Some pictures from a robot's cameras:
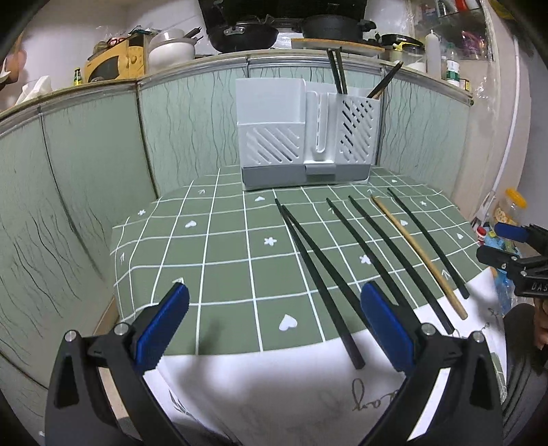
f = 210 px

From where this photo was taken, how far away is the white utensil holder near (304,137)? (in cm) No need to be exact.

31 cm

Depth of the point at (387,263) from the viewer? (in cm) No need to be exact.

20 cm

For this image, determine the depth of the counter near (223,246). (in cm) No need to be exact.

23 cm

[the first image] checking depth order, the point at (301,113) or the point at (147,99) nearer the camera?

The point at (301,113)

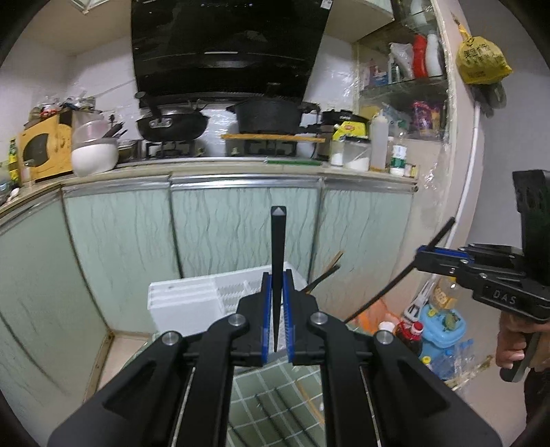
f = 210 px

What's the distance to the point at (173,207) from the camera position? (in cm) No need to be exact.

57 cm

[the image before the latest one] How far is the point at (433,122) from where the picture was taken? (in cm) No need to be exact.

53 cm

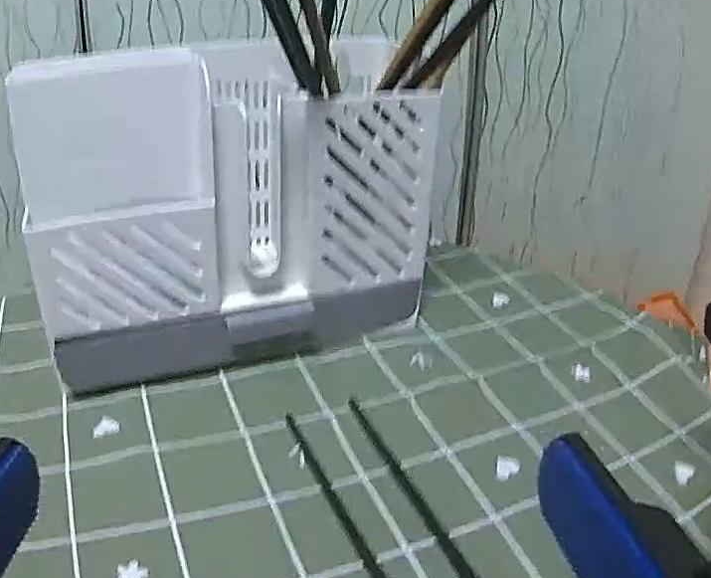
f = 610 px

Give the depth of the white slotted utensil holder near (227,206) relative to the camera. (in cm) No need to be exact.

33 cm

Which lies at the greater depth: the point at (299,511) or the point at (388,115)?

The point at (388,115)

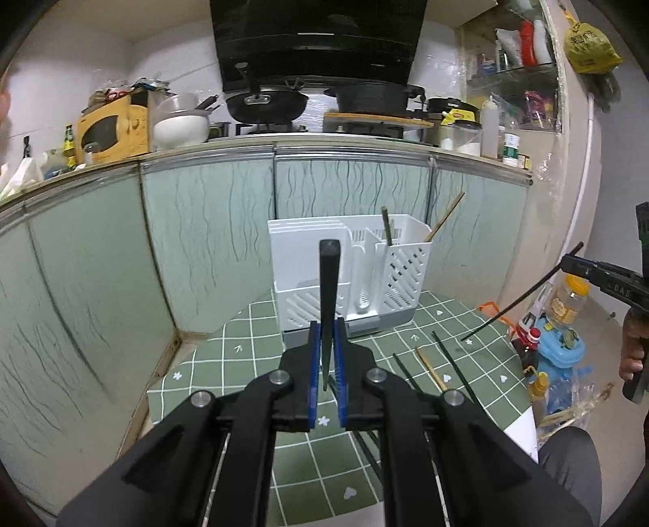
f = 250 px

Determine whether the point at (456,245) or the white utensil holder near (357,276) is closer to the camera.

The white utensil holder near (357,276)

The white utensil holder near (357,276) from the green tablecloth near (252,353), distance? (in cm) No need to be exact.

20 cm

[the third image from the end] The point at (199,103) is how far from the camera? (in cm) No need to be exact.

70 cm

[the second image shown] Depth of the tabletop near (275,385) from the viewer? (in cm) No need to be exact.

31 cm

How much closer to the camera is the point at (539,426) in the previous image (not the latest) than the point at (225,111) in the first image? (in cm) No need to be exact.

29 cm

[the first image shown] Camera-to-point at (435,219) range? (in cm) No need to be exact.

27 cm

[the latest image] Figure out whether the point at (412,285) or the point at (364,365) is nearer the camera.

The point at (364,365)

